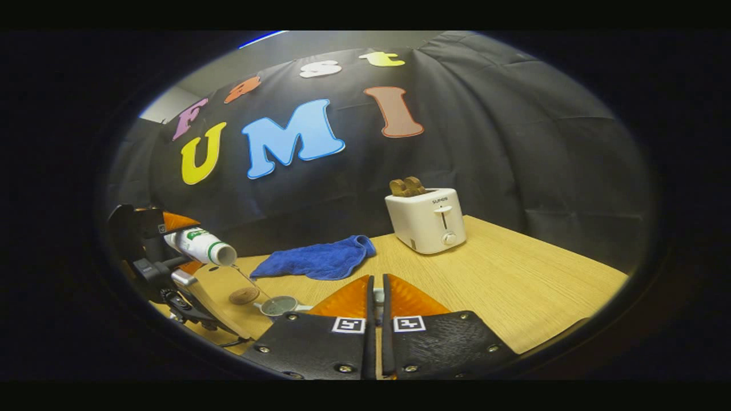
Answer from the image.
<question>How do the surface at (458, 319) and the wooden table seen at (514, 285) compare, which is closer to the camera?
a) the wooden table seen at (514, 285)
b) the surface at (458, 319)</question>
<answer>b</answer>
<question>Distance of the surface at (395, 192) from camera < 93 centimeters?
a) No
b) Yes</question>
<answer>b</answer>
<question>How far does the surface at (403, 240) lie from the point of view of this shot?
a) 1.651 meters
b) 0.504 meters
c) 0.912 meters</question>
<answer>b</answer>
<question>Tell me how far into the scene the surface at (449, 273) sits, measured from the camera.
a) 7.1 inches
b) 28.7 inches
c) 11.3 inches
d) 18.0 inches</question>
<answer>c</answer>
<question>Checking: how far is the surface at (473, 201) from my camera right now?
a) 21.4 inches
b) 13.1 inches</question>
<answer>a</answer>
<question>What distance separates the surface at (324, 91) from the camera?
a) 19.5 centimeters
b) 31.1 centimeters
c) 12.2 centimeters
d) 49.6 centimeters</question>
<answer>d</answer>
